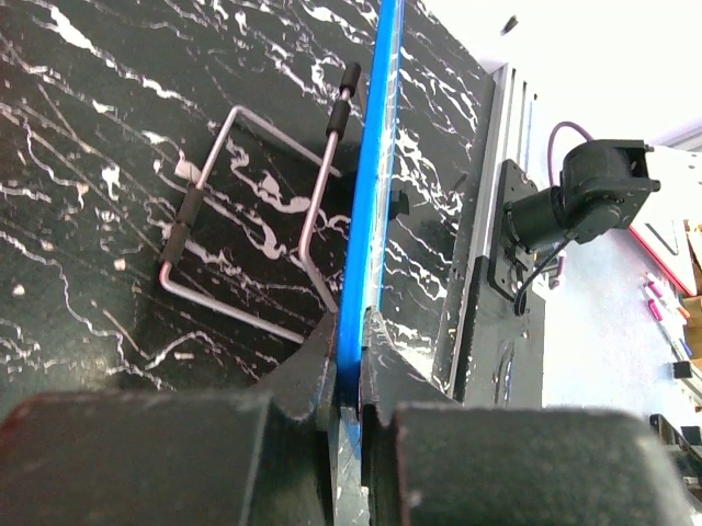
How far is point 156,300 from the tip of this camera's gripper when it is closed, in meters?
0.156

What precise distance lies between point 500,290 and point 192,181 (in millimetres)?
332

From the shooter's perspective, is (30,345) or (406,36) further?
(406,36)

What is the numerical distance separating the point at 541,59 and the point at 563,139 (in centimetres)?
13.6

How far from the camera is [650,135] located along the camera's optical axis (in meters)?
0.770

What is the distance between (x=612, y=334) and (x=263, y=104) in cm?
57.7

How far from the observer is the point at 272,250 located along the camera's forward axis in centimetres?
31.3

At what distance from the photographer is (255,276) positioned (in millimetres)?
298

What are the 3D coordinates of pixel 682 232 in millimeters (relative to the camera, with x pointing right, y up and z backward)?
(712, 74, -912)

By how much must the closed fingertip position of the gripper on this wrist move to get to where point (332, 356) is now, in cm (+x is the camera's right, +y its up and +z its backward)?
(-0.3, -0.2, 4.5)

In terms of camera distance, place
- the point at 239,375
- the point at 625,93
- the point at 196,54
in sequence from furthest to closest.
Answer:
the point at 625,93
the point at 196,54
the point at 239,375

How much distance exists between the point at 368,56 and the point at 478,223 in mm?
220

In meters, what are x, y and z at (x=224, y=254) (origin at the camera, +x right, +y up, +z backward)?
(-0.087, 0.008, -0.289)

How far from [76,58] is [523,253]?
0.456 meters

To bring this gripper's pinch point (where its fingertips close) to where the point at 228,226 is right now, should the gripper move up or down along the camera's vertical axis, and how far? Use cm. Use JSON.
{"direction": "up", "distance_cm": 4.8}

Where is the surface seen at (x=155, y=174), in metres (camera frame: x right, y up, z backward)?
(-0.127, 0.060, -0.275)

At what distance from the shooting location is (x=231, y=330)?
0.277 m

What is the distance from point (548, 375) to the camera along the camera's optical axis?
486 millimetres

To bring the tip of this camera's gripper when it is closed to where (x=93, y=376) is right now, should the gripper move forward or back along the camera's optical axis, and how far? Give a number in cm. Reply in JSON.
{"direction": "forward", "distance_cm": 7.4}

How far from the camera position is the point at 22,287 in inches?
8.49

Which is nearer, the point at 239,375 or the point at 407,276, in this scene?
the point at 239,375

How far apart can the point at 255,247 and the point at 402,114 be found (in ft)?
0.807

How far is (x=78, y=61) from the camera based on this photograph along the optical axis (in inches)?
10.41

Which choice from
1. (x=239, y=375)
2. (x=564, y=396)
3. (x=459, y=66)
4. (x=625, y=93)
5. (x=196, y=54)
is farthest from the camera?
(x=625, y=93)

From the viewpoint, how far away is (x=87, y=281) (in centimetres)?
23.4

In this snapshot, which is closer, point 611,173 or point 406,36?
point 611,173

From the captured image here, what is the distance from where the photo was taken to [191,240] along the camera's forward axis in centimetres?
27.8
